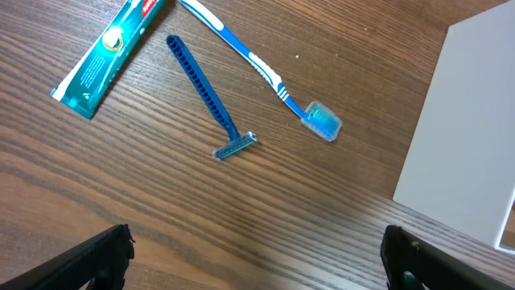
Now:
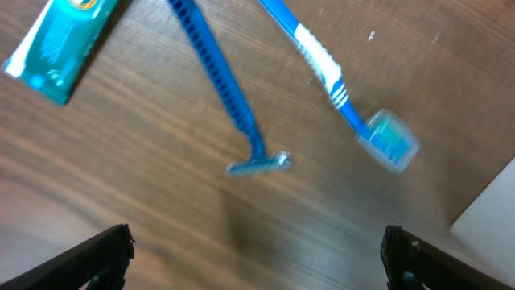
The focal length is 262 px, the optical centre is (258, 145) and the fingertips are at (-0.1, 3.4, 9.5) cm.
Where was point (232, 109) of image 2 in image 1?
[213, 108]
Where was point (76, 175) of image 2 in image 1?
[95, 174]
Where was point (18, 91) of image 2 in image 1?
[55, 112]
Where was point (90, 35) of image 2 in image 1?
[114, 68]
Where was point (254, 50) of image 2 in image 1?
[224, 70]
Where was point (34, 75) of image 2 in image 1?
[71, 98]
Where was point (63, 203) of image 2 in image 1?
[82, 201]
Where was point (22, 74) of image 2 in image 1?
[63, 98]
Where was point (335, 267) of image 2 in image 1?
[308, 236]
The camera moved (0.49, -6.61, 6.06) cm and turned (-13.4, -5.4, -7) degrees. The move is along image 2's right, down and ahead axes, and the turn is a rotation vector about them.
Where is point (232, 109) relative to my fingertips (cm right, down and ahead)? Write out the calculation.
Same point in image 1: (213, 108)
Lens distortion: small
Corrected for the turn = (213, 108) rotated by (13.4, 5.4, 7) degrees = (245, 39)
Shift in y = 39 - 109 = -70 px
Pixels from centre = 39 - 145 = -106 px
Depth = (focal length * move down - pixels from centre * move ahead) / shift = (262 * (-6.61) - (-106) * 6.06) / (-70) = (-1731.82 - (-642.36)) / (-70) = -1089.46 / (-70) = 15.6 cm
Right of the camera = (x - centre x) * depth / focal length = (232 - 258) * 15.6 / 262 = -1.5 cm
Down from the camera = (y - centre y) * depth / focal length = (109 - 145) * 15.6 / 262 = -2.1 cm
Offset = (right, down, depth) - fingertips = (-1.5, -2.1, 15.6) - (-0.1, 3.4, 9.5) = (-1.4, -5.5, 6.1) cm
Is that point where the fingertips would close? no
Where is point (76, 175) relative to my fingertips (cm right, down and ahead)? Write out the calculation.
Same point in image 1: (95, 174)
Lens distortion: small
Corrected for the turn = (95, 174) rotated by (13.4, 5.4, 7) degrees = (128, 95)
Shift in y = 95 - 175 = -80 px
Pixels from centre = 95 - 145 = -50 px
Depth = (focal length * move down - pixels from centre * move ahead) / shift = (262 * (-6.61) - (-50) * 6.06) / (-80) = (-1731.82 - (-303)) / (-80) = -1428.82 / (-80) = 17.9 cm
Right of the camera ≈ -12.6 cm
Down from the camera ≈ 2.0 cm
Offset = (right, down, depth) - fingertips = (-12.6, 2.0, 17.9) - (-0.1, 3.4, 9.5) = (-12.5, -1.4, 8.4) cm
Is that point where the fingertips would close? no
